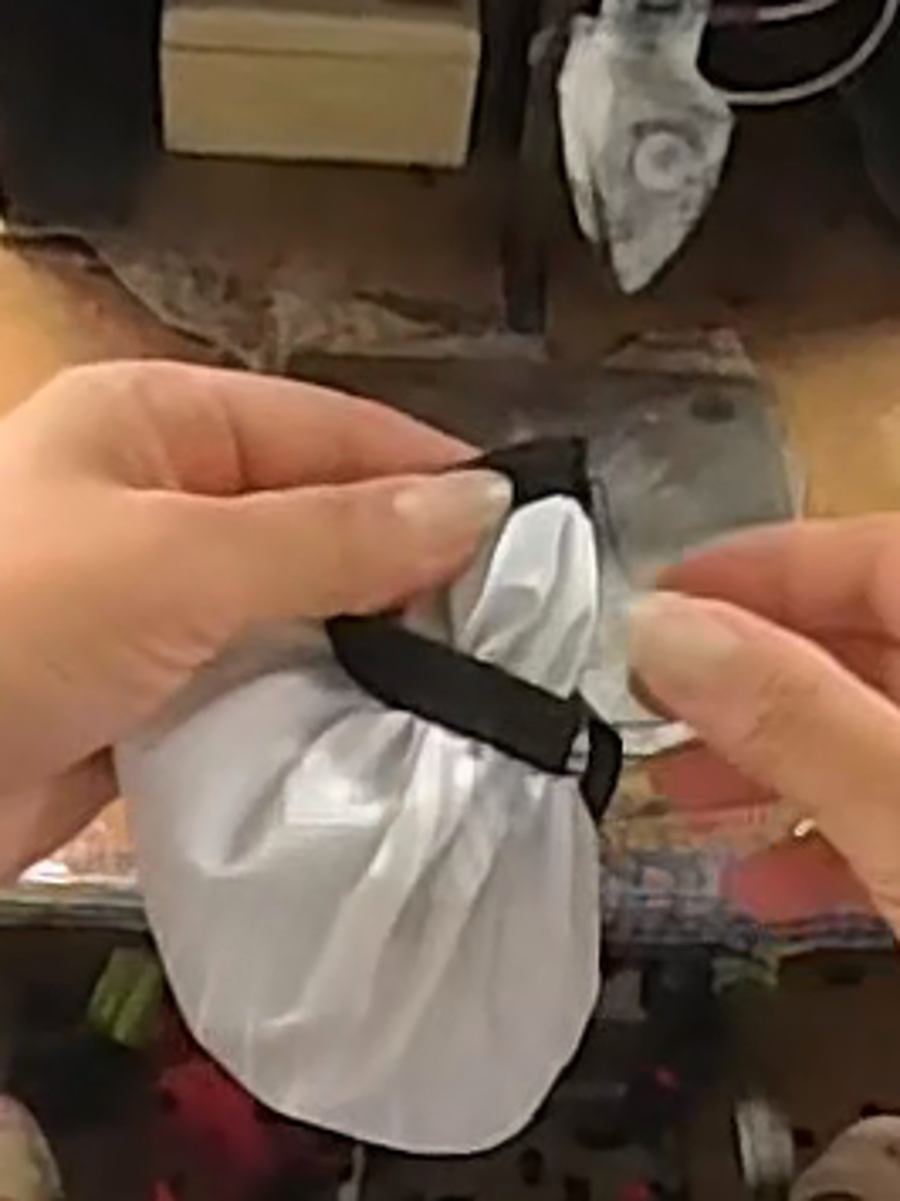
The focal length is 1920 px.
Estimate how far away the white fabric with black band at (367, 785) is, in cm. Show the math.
Endpoints: (515, 484), (515, 1137)
Actual size ≈ 11.0 cm
Size in the image = 1137 − 484 = 653 px
Distance from the camera = focal length × actual size / size in the image = 1920 × 11.0 / 653 = 32.3 cm
